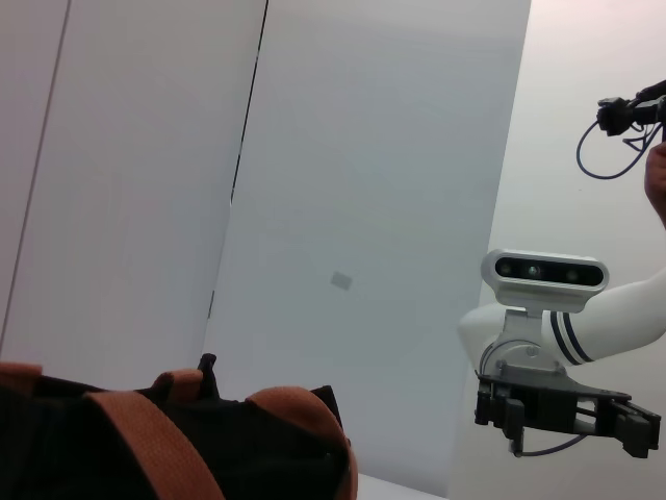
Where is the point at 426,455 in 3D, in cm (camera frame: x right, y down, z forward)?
(14.4, 29.2, 91.6)

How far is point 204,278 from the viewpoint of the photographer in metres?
0.984

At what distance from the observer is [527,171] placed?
2.104 m

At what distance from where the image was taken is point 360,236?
964mm

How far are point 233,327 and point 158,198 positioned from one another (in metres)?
0.264

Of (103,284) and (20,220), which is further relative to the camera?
(103,284)

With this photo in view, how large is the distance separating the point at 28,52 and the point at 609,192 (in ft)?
6.314

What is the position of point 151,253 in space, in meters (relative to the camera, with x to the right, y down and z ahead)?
(-0.231, 0.001, 0.842)

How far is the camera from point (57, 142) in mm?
654

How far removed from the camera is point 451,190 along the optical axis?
3.079 ft

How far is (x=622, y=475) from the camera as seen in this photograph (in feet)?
8.421

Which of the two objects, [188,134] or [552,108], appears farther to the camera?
[552,108]

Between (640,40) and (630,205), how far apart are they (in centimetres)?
53.7

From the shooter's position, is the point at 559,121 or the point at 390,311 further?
the point at 559,121

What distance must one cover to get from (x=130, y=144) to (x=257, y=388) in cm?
42.7

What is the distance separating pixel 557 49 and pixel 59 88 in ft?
5.202

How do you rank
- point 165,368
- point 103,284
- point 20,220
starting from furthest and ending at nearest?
point 165,368 > point 103,284 > point 20,220

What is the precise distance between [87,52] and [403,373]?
0.592 metres

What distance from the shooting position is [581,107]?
6.144 feet

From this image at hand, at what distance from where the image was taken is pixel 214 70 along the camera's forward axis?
906 mm

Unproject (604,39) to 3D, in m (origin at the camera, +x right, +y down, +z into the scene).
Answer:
(0.792, -0.610, 1.826)

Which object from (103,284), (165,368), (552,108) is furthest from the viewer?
(552,108)

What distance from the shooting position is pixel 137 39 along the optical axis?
0.738 metres
